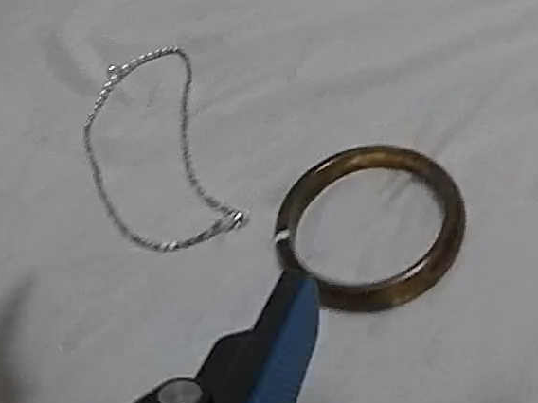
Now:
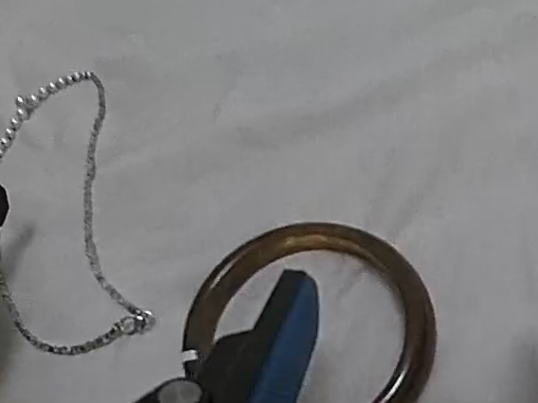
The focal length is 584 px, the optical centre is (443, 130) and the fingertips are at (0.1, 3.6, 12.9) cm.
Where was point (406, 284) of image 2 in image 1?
[443, 187]
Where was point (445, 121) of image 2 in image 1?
[471, 80]
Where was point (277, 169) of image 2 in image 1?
[344, 112]
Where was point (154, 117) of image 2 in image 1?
[238, 77]
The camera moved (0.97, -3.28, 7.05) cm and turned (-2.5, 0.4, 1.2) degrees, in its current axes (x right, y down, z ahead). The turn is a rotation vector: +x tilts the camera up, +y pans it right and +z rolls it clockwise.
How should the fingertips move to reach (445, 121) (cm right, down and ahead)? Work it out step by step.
Same point in image 1: (471, 80)
Lens distortion: small
Without the rotation = (471, 80) rotated by (2.5, -0.4, -1.2) degrees = (466, 54)
Disparity in y = 54 - 121 = -67 px
Pixels from centre = 54 - 130 = -76 px
Depth = (focal length × move down - pixels from centre × move ahead) / disparity = (584 × (-3.28) - (-76) × 7.05) / (-67) = (-1915.52 - (-535.8)) / (-67) = -1379.72 / (-67) = 20.6 cm
Right of the camera = (x - centre x) × depth / focal length = (445 - 443) × 20.6 / 584 = 0.1 cm
Down from the camera = (y - centre y) × depth / focal length = (121 - 130) × 20.6 / 584 = -0.3 cm
Offset = (right, down, depth) - fingertips = (0.1, -0.3, 20.6) - (0.1, 3.6, 12.9) = (0.0, -3.9, 7.7) cm
Is that point where the fingertips would close? no
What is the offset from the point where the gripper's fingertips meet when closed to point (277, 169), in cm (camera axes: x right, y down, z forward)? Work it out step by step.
Same point in image 1: (344, 112)
Lens distortion: small
Without the rotation = (344, 112) rotated by (2.5, -0.4, -1.2) degrees = (339, 89)
Disparity in y = 89 - 169 = -80 px
Pixels from centre = 89 - 130 = -41 px
Depth = (focal length × move down - pixels from centre × move ahead) / disparity = (584 × (-3.28) - (-41) × 7.05) / (-80) = (-1915.52 - (-289.05)) / (-80) = -1626.47 / (-80) = 20.3 cm
Right of the camera ≈ -6.0 cm
Down from the camera ≈ 1.4 cm
Offset = (right, down, depth) - fingertips = (-6.0, 1.4, 20.3) - (0.1, 3.6, 12.9) = (-6.1, -2.2, 7.4) cm
Is that point where the fingertips would close? no
